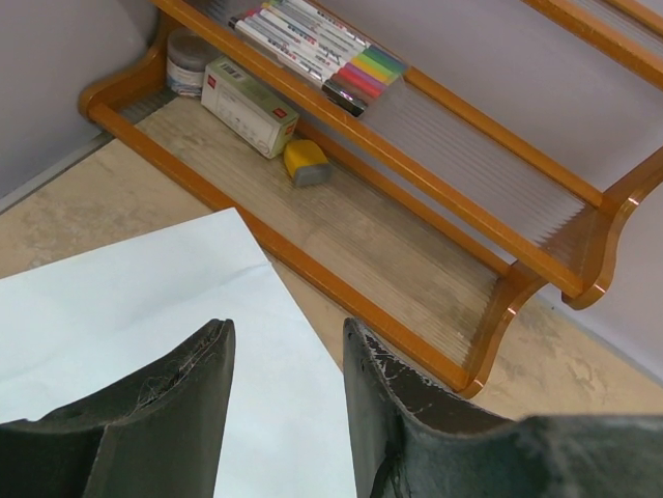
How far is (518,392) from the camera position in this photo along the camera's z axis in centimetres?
47.6

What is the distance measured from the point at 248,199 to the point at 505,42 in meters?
0.287

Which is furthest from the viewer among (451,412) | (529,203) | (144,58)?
(144,58)

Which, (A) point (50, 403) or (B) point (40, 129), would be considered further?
(B) point (40, 129)

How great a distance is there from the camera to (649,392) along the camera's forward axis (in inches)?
21.69

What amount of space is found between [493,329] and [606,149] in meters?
0.199

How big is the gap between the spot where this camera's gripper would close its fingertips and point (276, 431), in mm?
134

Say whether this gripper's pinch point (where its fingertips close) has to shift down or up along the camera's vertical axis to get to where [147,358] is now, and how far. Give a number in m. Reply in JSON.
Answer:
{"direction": "down", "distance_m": 0.038}

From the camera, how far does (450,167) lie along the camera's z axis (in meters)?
0.394

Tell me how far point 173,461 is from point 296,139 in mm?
490

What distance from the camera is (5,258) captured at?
348 millimetres

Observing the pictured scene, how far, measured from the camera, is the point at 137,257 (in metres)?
0.279

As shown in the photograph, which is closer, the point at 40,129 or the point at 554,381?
the point at 40,129

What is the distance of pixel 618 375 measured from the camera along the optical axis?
1.796ft

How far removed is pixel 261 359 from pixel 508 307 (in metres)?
0.292

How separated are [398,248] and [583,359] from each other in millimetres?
260

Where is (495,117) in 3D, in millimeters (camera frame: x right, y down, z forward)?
(162, -130, 450)

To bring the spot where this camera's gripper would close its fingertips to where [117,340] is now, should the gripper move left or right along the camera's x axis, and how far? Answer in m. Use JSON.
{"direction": "left", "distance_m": 0.110}

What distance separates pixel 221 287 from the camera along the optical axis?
0.292m

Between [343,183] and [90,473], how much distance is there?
1.642ft

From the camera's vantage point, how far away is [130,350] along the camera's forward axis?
0.824 feet

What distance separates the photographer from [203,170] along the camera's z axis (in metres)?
0.473

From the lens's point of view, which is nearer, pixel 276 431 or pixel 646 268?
pixel 276 431

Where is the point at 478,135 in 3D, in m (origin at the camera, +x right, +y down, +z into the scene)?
(0.139, -0.108, 0.433)

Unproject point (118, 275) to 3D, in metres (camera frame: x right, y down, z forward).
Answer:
(-0.132, 0.016, 0.269)

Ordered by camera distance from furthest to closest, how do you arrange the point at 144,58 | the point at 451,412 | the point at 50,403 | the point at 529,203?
the point at 144,58 > the point at 529,203 > the point at 50,403 > the point at 451,412

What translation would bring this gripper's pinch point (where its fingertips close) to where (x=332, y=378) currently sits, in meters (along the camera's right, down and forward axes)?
(0.015, 0.056, 0.134)
